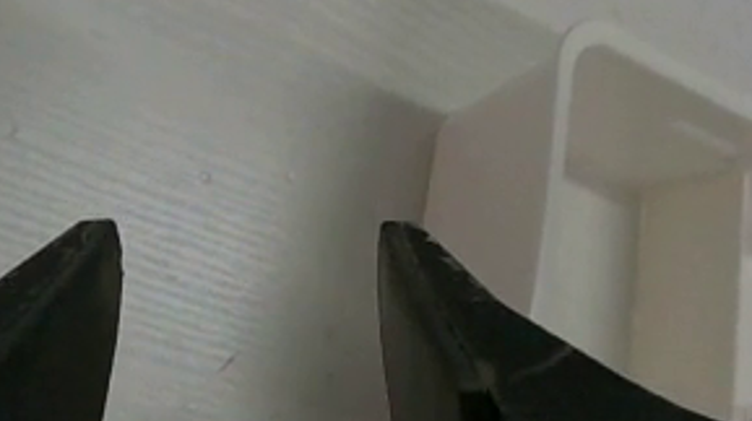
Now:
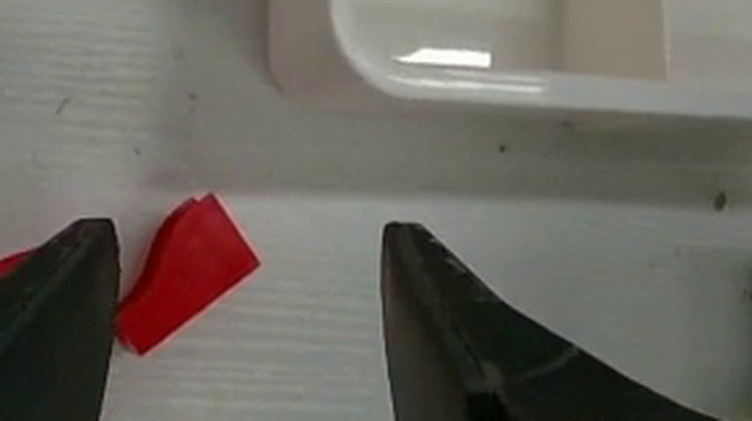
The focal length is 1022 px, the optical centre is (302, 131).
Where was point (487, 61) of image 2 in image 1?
hidden
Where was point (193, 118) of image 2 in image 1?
[328, 396]
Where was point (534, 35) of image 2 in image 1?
hidden
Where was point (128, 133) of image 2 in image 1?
[274, 401]
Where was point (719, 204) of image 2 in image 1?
out of view
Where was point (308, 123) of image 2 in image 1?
out of view
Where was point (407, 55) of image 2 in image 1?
hidden
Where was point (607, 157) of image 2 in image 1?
out of view
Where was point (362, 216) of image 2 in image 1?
out of view
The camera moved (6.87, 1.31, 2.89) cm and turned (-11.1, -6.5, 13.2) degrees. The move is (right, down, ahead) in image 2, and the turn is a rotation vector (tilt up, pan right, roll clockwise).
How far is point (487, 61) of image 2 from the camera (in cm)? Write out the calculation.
In image 1: hidden, so can't triangulate
Estimated depth ≈ 25.4 cm
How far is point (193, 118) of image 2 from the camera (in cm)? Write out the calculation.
In image 1: (328, 396)
Lens distortion: small
With the camera's turn undone = (328, 396) rotated by (11.1, 6.5, -13.2) degrees = (478, 170)
Shift in x = 478 - 193 = 285 px
Pixels from centre = 478 - 302 = 176 px
Depth = (focal length * move right - pixels from centre * move ahead) / shift = (1022 * 6.87 - 176 * 2.89) / 285 = (7021.14 - 508.64) / 285 = 6512.5 / 285 = 22.9 cm
